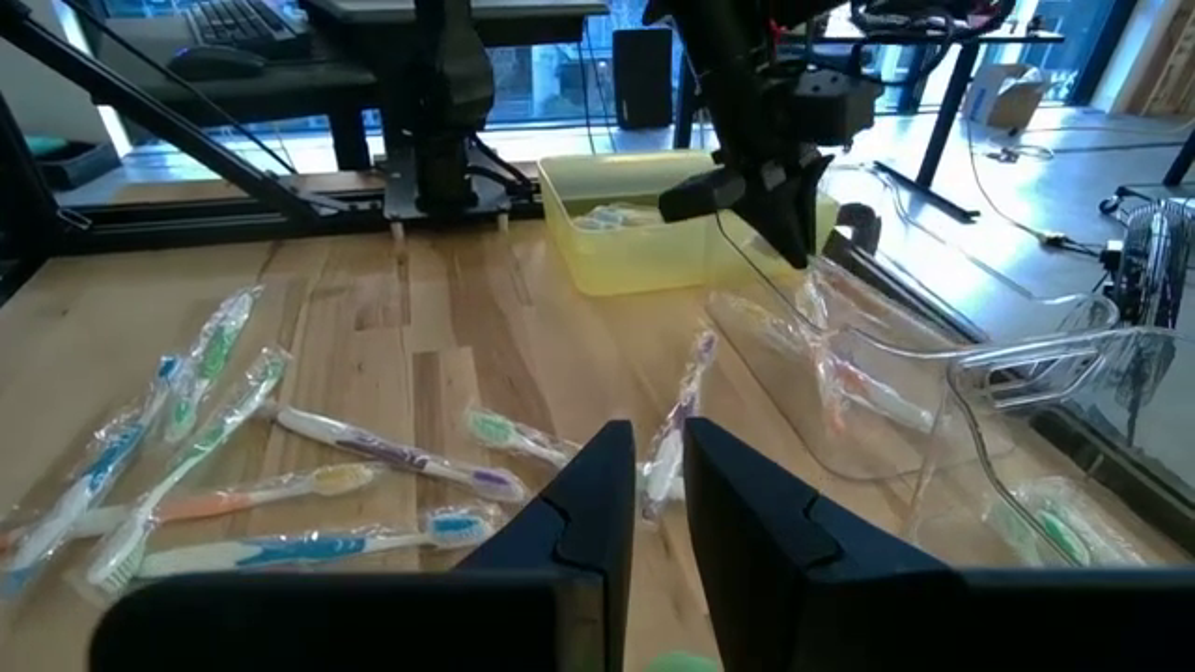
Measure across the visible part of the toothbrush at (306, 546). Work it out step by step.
True size: about 17.1 cm
Endpoints: (143, 564), (492, 526)
Apparent size = sqrt((492 - 143)^2 + (564 - 526)^2) = 351 px
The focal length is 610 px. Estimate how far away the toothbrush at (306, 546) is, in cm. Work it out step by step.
Distance from the camera = focal length * true size / apparent size = 610 * 17.1 / 351 = 29.7 cm
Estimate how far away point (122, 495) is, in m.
0.328
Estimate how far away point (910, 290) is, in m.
0.525
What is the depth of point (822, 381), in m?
0.416
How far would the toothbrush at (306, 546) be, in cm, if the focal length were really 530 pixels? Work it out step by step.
Distance from the camera = focal length * true size / apparent size = 530 * 17.1 / 351 = 25.8 cm
